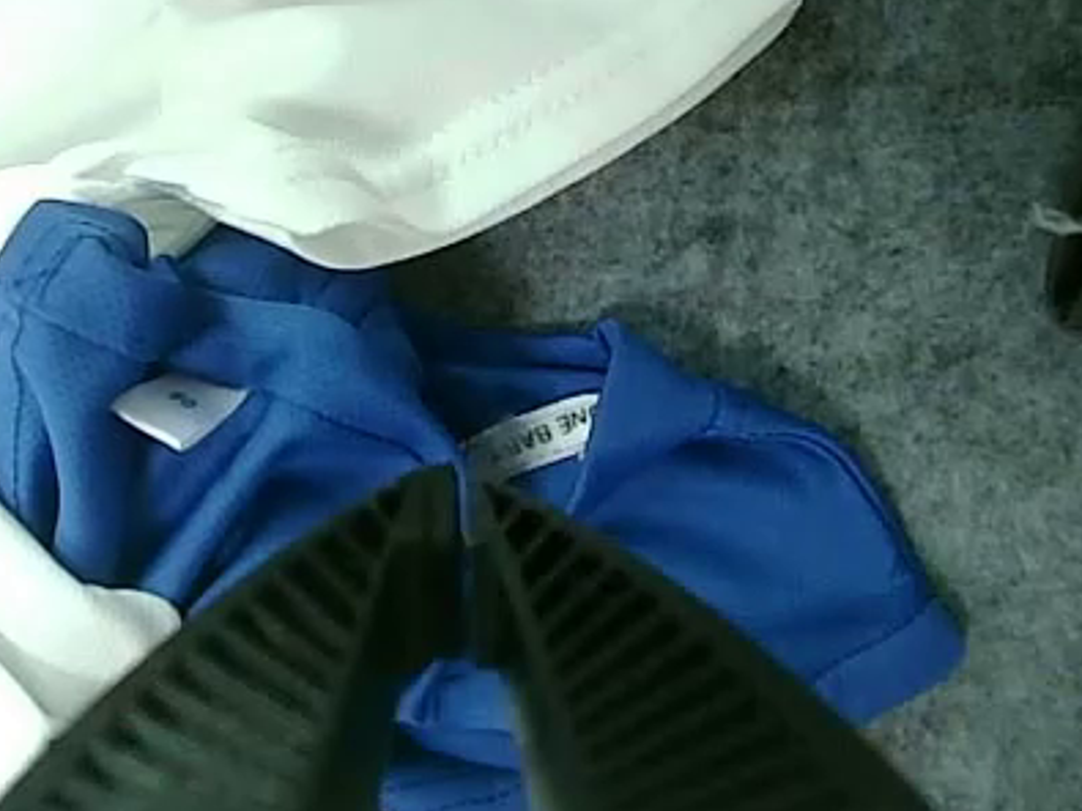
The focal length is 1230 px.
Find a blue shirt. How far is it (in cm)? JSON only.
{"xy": [724, 489], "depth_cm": 21.7}
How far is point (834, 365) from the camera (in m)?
0.220
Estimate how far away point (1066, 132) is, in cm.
20.9
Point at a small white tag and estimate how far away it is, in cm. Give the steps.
Pixel: (176, 406)
Opposite edges: (115, 397), (219, 422)
Size in pixels = sqrt((219 - 115)**2 + (422 - 397)**2) = 107 px
Actual size ~ 1.6 cm
Depth = focal length * actual size / size in pixels = 1230 * 1.6 / 107 = 18.4 cm
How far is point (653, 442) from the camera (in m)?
0.208
